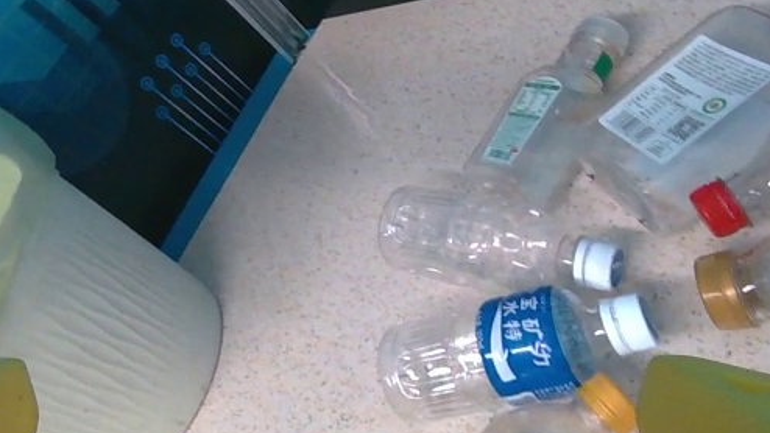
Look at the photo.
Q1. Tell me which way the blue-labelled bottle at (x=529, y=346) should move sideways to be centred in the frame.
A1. left

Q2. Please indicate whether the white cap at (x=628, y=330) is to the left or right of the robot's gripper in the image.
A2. right

